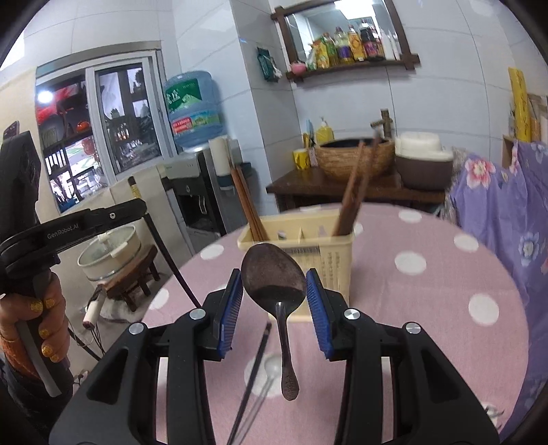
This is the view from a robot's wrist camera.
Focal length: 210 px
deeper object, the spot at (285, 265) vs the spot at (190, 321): spot at (285, 265)
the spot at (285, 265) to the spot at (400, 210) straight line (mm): 554
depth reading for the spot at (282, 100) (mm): 1058
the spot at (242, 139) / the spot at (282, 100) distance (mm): 341
